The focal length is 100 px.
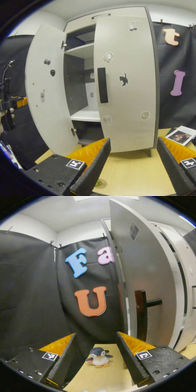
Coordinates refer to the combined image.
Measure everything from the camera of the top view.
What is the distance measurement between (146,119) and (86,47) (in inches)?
21.04

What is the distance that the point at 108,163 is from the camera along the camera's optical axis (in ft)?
1.810

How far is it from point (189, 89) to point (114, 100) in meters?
0.872

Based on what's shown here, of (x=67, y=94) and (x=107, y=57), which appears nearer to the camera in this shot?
(x=107, y=57)

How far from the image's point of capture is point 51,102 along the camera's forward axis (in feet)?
1.474

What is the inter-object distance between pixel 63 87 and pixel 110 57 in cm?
32.6

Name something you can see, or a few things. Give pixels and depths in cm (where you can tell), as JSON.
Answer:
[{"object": "round coaster", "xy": [102, 183]}, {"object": "booklet", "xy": [182, 135], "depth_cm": 43.4}, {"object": "grey cabinet", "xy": [124, 34], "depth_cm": 32.3}]

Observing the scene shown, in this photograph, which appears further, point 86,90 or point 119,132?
point 86,90

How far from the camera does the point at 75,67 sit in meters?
0.650

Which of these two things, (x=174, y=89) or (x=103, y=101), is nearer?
(x=103, y=101)

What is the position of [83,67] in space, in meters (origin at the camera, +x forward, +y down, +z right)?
(0.761, -0.269, -0.127)

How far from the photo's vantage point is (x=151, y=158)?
465 millimetres

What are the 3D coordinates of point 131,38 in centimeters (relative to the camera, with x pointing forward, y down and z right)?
(32.2, -28.5, 11.1)

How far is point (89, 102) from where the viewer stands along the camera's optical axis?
81.6 centimetres

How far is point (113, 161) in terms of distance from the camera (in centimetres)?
56.0

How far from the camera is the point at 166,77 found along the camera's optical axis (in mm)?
767

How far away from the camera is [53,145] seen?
0.414 metres

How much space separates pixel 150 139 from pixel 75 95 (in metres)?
0.549
